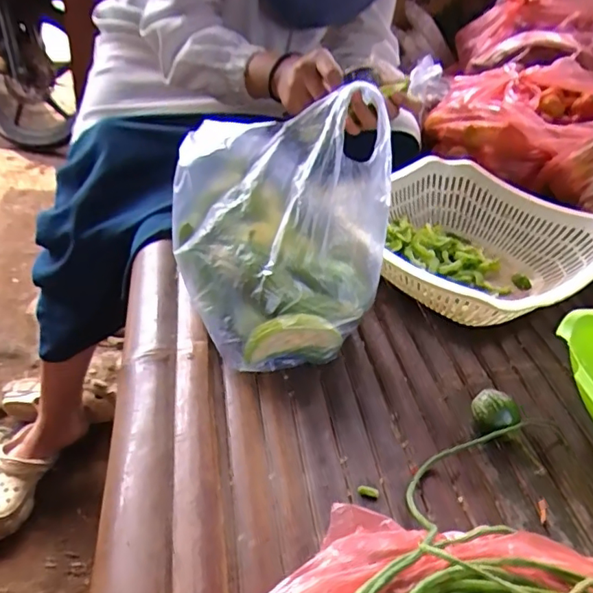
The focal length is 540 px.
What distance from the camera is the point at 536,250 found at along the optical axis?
0.716 m

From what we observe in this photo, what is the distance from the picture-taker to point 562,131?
733mm

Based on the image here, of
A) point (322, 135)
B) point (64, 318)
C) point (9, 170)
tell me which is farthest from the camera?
point (9, 170)

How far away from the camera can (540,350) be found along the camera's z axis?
597 millimetres

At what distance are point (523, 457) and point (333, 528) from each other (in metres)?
0.200

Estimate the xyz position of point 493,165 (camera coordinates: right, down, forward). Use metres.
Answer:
(0.299, -0.199, 0.818)

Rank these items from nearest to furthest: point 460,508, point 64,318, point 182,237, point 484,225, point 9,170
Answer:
point 460,508, point 182,237, point 484,225, point 64,318, point 9,170

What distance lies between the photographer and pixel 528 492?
1.473ft

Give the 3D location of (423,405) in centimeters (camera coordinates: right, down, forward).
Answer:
(12.1, 10.4, 51.5)

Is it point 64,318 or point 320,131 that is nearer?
point 320,131

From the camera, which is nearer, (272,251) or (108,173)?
(272,251)

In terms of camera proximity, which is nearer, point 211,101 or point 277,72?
point 277,72

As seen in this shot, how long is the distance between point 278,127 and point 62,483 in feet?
2.932

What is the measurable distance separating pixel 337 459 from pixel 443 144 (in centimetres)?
60.0

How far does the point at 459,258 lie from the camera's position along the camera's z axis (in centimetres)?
68.3

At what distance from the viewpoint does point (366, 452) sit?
464 mm

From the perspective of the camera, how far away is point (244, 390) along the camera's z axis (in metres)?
0.503

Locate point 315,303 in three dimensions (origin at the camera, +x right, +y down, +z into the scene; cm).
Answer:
(1.7, 0.7, 49.7)

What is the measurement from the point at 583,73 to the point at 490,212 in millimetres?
313

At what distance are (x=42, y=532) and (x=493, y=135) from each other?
3.375ft

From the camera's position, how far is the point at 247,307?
0.495 metres

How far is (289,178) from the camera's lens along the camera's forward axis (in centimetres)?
49.5

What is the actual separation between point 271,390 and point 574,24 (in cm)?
91.7
